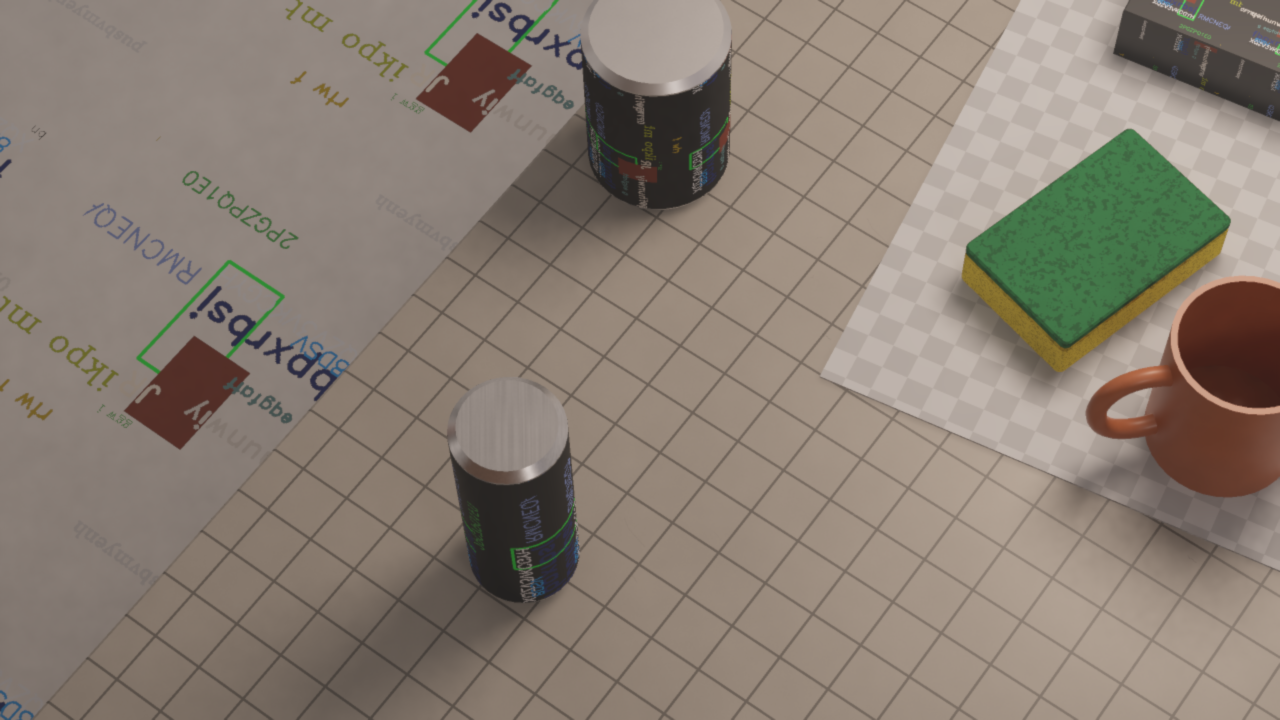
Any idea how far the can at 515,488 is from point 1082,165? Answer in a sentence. My estimate is 1.2 feet.
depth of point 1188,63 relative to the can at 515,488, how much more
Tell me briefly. Something like 0.8 feet.
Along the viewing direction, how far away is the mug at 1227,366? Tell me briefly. 4.2 feet or so.
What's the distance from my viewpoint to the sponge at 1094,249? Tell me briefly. About 4.2 feet from the camera.
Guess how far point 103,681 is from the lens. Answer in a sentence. It's about 4.0 feet away.
